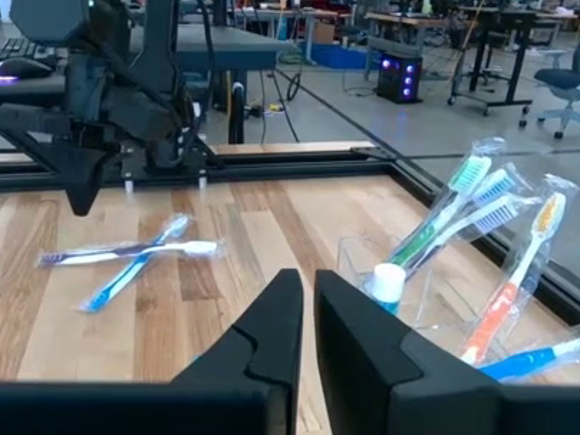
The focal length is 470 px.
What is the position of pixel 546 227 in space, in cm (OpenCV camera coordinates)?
(16.6, 0.6, 31.2)

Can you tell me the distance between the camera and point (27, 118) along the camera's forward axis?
367mm

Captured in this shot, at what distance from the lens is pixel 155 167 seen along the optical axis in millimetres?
688

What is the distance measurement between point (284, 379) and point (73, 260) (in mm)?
491

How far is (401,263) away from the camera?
384 millimetres

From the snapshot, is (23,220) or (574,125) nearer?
(23,220)

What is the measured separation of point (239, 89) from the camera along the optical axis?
62.36 inches

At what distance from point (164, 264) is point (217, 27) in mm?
1178

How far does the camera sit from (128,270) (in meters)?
0.47

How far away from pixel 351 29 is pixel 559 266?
3936mm

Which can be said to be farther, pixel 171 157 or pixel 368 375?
pixel 171 157

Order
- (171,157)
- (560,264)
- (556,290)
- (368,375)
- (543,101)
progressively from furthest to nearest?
(543,101), (560,264), (171,157), (556,290), (368,375)

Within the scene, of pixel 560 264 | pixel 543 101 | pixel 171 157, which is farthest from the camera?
pixel 543 101

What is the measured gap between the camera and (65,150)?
0.43 metres

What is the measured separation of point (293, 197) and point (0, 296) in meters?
0.39

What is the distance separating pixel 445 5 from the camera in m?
4.66

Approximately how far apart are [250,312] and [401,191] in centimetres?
67.8

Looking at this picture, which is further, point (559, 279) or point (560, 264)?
point (560, 264)

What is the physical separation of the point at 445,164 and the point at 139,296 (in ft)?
10.59

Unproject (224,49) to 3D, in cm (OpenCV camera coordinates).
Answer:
(-15.6, -39.8, 108.9)

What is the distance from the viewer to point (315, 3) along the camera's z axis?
534.1 centimetres

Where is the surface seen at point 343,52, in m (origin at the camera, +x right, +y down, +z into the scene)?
(0.632, -1.966, 5.554)

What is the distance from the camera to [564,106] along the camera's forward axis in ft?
15.86
